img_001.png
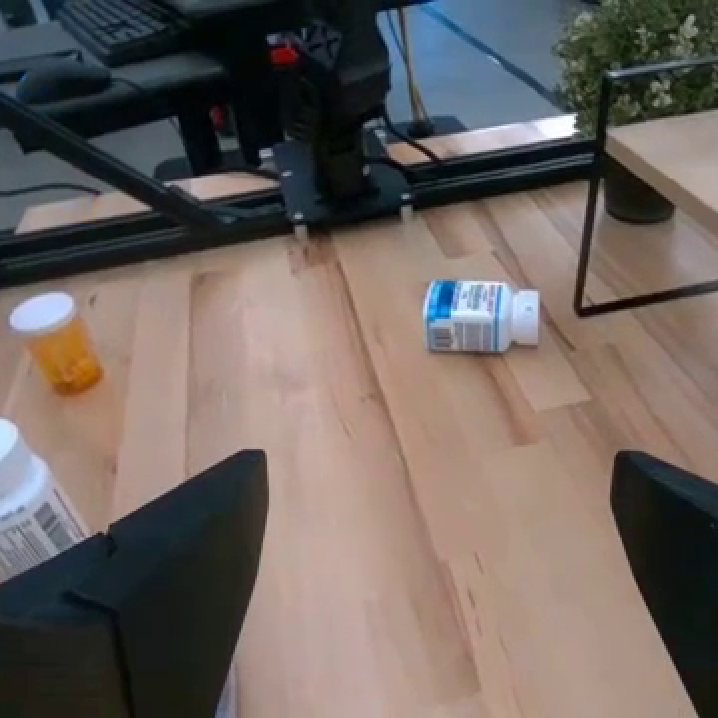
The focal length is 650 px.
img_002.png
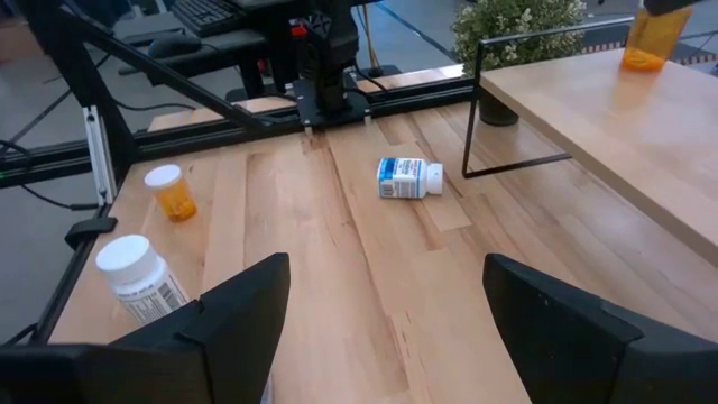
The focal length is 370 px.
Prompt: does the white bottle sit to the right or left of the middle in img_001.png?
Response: Left

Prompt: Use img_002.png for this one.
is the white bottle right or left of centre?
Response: Left

